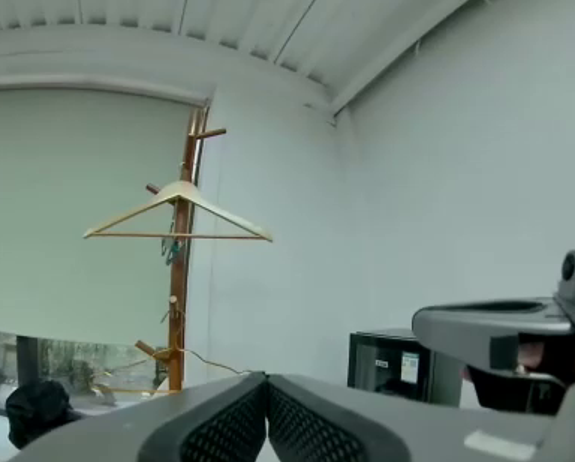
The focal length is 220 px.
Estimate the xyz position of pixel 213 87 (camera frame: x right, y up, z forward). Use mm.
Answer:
(-483, 1009, 1411)

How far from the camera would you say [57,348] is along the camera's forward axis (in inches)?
30.68

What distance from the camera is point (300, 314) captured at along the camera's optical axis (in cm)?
120.0

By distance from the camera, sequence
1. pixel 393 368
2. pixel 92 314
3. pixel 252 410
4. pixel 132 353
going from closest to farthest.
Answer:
pixel 252 410 → pixel 393 368 → pixel 92 314 → pixel 132 353

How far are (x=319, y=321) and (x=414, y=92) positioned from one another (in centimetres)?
154.7

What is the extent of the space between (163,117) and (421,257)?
1.782 metres

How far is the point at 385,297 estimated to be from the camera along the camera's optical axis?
1.241m

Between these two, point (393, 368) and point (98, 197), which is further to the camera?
point (98, 197)

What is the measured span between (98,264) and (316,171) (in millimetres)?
1451

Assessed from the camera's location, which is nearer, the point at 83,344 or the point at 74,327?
the point at 74,327

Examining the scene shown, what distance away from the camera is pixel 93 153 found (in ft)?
3.428

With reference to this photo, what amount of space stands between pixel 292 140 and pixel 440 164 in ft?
3.033

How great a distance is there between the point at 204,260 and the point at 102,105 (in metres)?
1.293

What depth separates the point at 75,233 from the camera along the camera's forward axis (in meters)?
0.899

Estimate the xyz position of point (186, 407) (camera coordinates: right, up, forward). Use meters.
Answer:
(-0.036, -0.064, 0.062)

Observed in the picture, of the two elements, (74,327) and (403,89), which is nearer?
(74,327)

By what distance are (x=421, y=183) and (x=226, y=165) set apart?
108.5cm

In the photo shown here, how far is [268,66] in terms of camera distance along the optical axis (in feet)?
5.056

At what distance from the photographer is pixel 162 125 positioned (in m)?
1.315

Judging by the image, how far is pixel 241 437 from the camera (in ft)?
0.223

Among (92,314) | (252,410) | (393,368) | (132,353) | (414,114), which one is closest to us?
(252,410)

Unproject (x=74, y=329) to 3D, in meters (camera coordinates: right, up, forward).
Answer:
(-1.069, -0.468, 0.771)

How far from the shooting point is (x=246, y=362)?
3.221 ft
